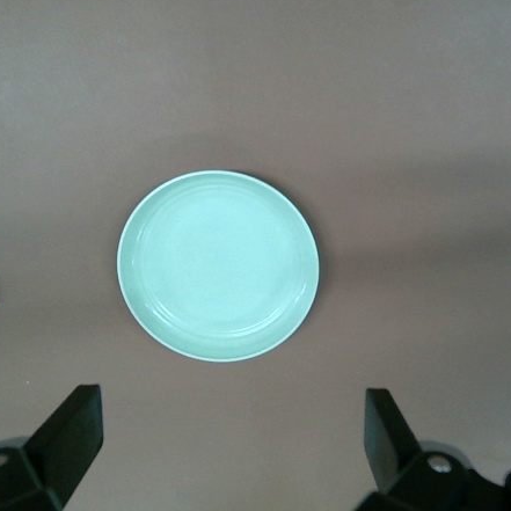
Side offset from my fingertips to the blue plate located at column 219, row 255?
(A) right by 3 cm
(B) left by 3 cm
B

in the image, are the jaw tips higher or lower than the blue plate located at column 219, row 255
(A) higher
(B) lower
B

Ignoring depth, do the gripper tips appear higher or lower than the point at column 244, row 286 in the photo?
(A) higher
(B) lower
B

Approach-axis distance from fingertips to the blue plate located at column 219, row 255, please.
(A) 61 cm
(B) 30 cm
B

